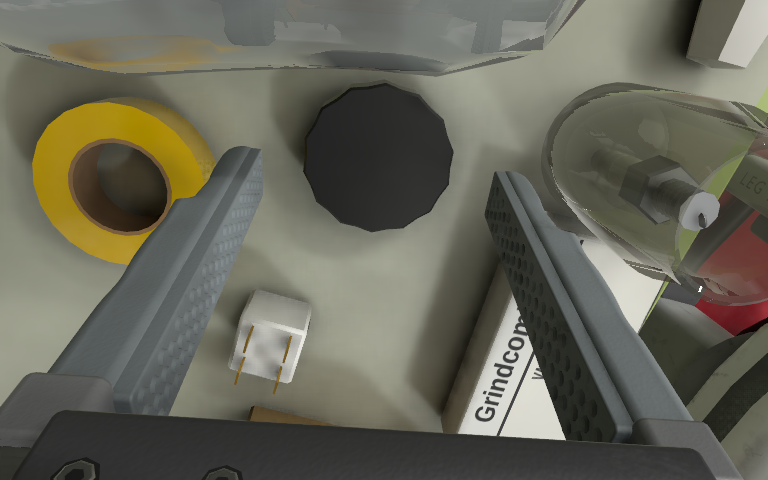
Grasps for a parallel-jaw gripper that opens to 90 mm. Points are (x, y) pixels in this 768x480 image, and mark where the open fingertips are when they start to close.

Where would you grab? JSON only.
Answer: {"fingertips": [[217, 314], [327, 343]]}

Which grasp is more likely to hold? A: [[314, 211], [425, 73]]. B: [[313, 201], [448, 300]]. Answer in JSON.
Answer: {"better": "A", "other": "finger_hits_object"}

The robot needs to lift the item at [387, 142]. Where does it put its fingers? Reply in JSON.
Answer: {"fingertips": [[279, 160], [476, 146]]}

